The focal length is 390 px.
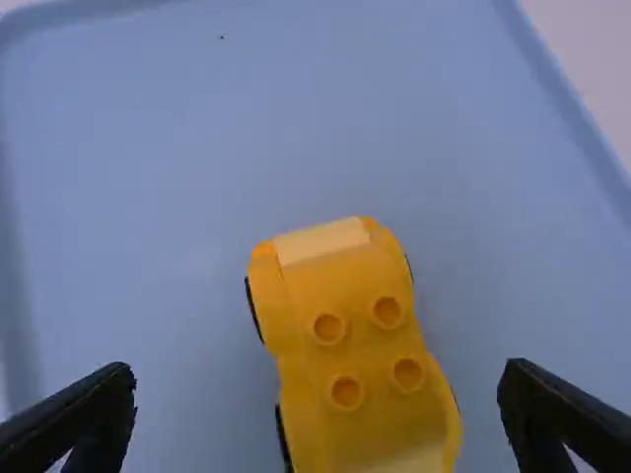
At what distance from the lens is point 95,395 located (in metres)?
0.078

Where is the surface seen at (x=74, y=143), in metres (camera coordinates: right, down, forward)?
(-0.115, -0.046, 0.182)

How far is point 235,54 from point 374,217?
11.4 centimetres

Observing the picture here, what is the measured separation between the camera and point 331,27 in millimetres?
209

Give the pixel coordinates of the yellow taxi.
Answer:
(359, 346)

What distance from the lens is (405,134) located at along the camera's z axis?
0.191 m

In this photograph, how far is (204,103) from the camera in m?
0.192

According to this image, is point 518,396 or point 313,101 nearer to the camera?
point 518,396

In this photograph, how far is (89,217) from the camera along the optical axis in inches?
6.75

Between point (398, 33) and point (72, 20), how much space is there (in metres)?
0.173

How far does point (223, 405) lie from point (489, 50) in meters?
0.219

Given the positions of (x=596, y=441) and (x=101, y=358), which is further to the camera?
(x=101, y=358)

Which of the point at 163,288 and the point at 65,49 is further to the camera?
the point at 65,49

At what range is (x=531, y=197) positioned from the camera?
0.599 feet

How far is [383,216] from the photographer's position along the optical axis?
0.177 metres

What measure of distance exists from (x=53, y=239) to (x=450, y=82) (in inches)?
8.07

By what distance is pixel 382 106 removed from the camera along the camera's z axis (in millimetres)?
195

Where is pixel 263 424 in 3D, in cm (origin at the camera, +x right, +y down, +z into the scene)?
(-2.1, 7.1, 15.0)
